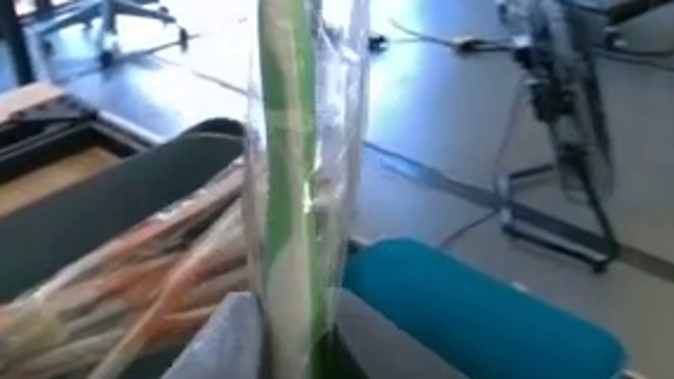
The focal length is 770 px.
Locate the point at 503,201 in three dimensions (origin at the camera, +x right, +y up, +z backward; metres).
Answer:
(0.423, -0.031, -2.082)

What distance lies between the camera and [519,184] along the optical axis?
2168 millimetres

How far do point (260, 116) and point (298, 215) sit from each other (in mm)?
15

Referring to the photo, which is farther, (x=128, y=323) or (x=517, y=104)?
(x=517, y=104)

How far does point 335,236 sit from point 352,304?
12 millimetres

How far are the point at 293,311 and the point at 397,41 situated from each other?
3.156 meters

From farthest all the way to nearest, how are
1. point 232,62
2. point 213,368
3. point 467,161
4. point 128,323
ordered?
point 232,62 > point 467,161 > point 128,323 > point 213,368

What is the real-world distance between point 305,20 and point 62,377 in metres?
0.303

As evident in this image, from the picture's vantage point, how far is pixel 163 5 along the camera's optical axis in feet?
11.035

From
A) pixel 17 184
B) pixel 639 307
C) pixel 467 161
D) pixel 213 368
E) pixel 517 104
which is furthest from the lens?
pixel 517 104

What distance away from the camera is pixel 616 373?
308 millimetres

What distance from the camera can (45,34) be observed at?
10.523 feet

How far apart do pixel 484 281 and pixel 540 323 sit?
0.100ft

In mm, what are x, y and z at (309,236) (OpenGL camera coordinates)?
(-4, -6, -104)

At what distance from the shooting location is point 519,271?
1.856 metres

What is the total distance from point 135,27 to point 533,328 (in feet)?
11.171

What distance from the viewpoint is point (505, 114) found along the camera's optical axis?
254.8 centimetres

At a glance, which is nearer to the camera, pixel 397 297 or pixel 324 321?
pixel 324 321

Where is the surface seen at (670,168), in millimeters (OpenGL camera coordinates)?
(903, 58, -2251)

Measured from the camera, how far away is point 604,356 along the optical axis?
321mm

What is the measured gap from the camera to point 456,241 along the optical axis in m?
1.953

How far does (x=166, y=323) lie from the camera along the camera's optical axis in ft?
1.188

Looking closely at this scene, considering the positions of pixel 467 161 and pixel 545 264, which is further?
pixel 467 161
